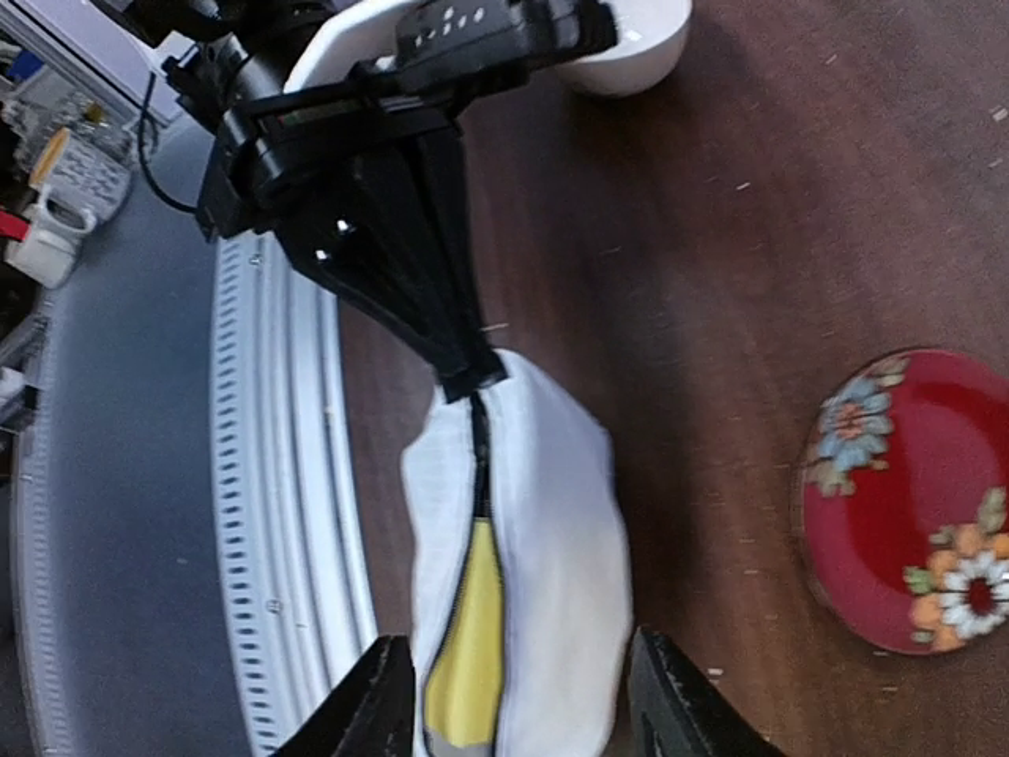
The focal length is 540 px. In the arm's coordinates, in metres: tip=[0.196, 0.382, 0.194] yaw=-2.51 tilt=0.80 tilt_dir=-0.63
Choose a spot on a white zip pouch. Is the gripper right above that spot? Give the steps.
White zip pouch: pixel (521, 566)
Where the gripper would land: (607, 607)
Error right in the picture ≈ -0.021 m
Error up in the picture ≈ 0.018 m
Picture right, in the arm's axes = (cos(yaw), sin(yaw)) = (cos(-2.51), sin(-2.51)) = (-0.807, -0.590)
Picture up, in the arm's axes = (-sin(yaw), cos(yaw)) = (0.590, -0.807)
Move = error right * picture right + error up * picture up = -0.021 * (-0.807, -0.590) + 0.018 * (0.590, -0.807) = (0.028, -0.002) m
Target = tip + move = (0.196, 0.382) + (0.028, -0.002) = (0.224, 0.380) m
Length of the move = sqrt(0.028^2 + (-0.002)^2) = 0.028 m
Lined up (within 0.02 m)? 0.028 >= 0.02, so no
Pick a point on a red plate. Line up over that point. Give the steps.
Red plate: pixel (905, 469)
Where the gripper would land: (607, 607)
Error right in the picture ≈ 0.153 m
Error up in the picture ≈ 0.045 m
Picture right, in the arm's axes = (cos(yaw), sin(yaw)) = (cos(-2.51), sin(-2.51)) = (-0.807, -0.590)
Picture up, in the arm's axes = (-sin(yaw), cos(yaw)) = (0.590, -0.807)
Move = error right * picture right + error up * picture up = 0.153 * (-0.807, -0.590) + 0.045 * (0.590, -0.807) = (-0.097, -0.127) m
Target = tip + move = (0.196, 0.382) + (-0.097, -0.127) = (0.099, 0.255) m
Length of the move = sqrt((-0.097)^2 + (-0.127)^2) = 0.160 m
Lined up already (within 0.02 m)? 0.160 >= 0.02, so no
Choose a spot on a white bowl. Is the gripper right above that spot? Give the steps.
White bowl: pixel (653, 27)
Where the gripper would land: (607, 607)
Error right in the picture ≈ 0.062 m
Error up in the picture ≈ 0.322 m
Picture right, in the arm's axes = (cos(yaw), sin(yaw)) = (cos(-2.51), sin(-2.51)) = (-0.807, -0.590)
Picture up, in the arm's axes = (-sin(yaw), cos(yaw)) = (0.590, -0.807)
Move = error right * picture right + error up * picture up = 0.062 * (-0.807, -0.590) + 0.322 * (0.590, -0.807) = (0.140, -0.296) m
Target = tip + move = (0.196, 0.382) + (0.140, -0.296) = (0.336, 0.086) m
Length of the move = sqrt(0.140^2 + (-0.296)^2) = 0.327 m
Lined up (within 0.02 m)? 0.327 >= 0.02, so no
